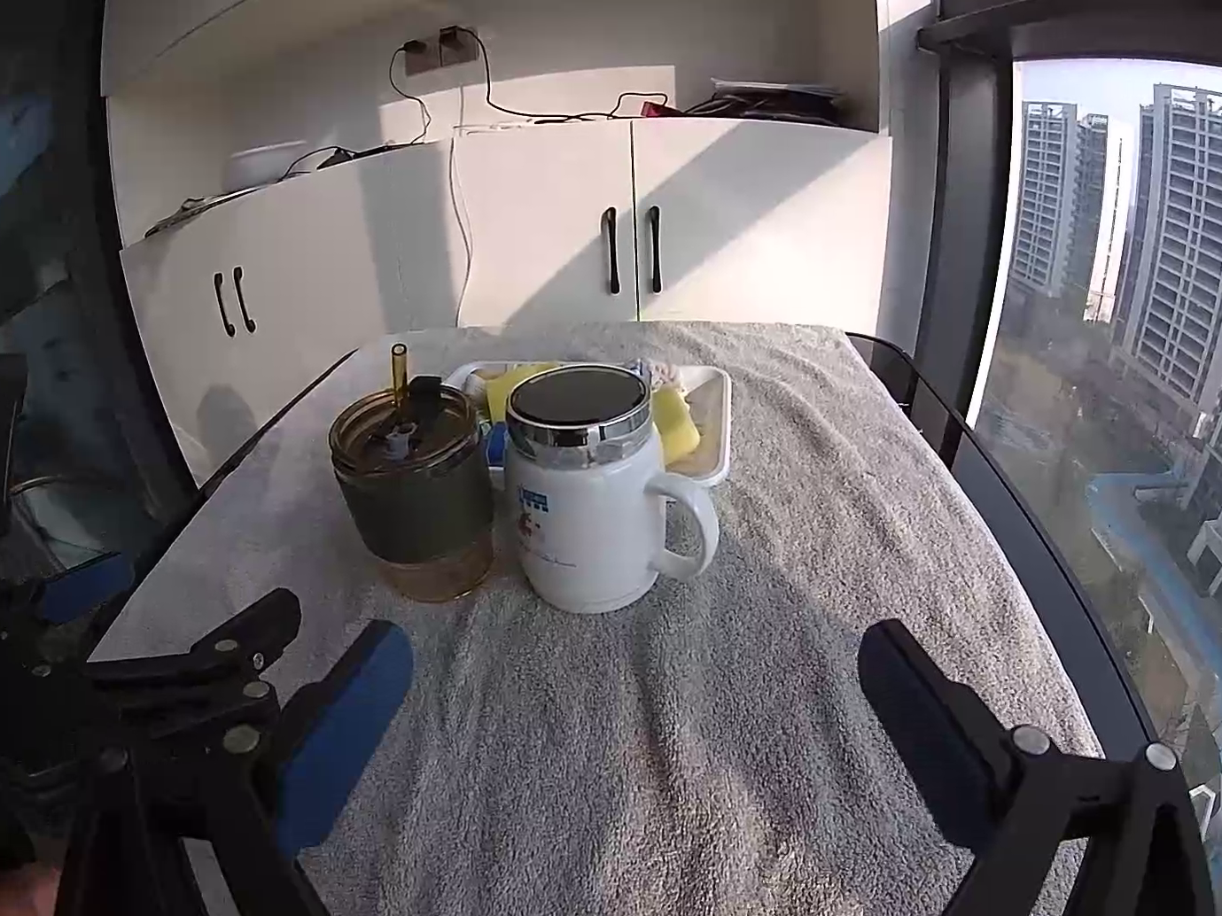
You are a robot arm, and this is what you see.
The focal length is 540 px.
Question: How wide is the white mug at 589,488 from the gripper's point of view, in cm?
Answer: Roughly 8.5 cm.

Question: Tell me: the white mug at 589,488 or the yellow sponge at 678,432, which is nearer the camera?
Answer: The white mug.

Question: Longest side of the white mug at 589,488 — how long, in cm?
Answer: Roughly 13.5 cm.

